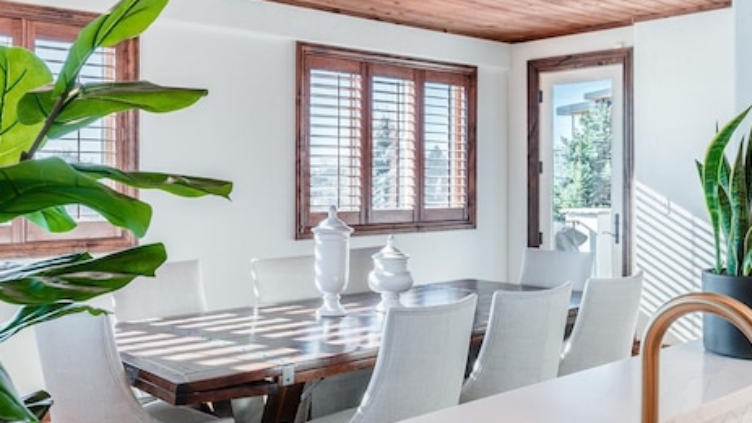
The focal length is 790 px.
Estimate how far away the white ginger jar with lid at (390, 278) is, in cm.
345.3
